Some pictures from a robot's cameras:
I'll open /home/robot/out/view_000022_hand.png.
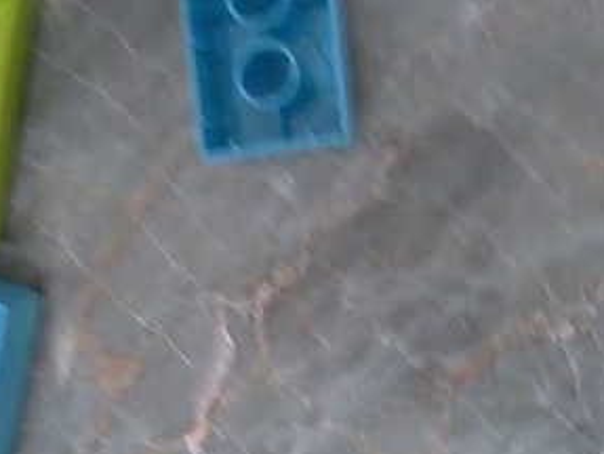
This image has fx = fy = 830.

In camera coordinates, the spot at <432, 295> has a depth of 0.192 meters.
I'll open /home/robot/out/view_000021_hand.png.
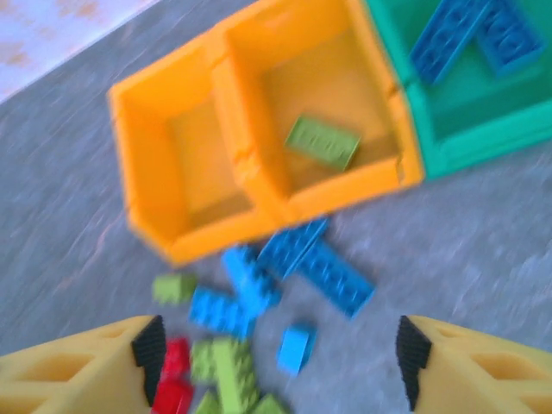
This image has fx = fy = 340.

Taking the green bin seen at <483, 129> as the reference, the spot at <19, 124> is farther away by 0.271 meters.
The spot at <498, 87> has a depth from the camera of 0.271 meters.
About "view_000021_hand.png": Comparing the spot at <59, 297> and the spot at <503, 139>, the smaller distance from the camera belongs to the spot at <503, 139>.
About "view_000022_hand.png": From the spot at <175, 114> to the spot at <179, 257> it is 0.034 meters.
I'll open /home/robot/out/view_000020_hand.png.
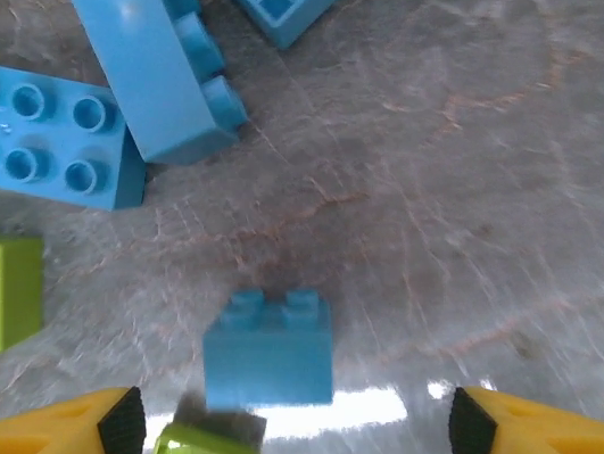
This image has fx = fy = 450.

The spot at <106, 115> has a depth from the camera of 0.110 meters.
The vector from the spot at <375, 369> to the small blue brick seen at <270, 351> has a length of 0.047 meters.
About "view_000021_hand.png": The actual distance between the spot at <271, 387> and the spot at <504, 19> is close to 0.365 meters.
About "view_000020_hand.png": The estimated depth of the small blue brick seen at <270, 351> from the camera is 0.107 meters.
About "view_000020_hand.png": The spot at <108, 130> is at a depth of 0.115 meters.
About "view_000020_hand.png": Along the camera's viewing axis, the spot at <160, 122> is 0.102 meters out.
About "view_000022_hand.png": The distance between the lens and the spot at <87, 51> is 0.202 meters.
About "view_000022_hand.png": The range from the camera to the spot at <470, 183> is 0.189 meters.
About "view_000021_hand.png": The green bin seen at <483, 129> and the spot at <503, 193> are 0.063 meters apart.
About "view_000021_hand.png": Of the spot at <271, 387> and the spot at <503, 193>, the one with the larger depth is the spot at <271, 387>.
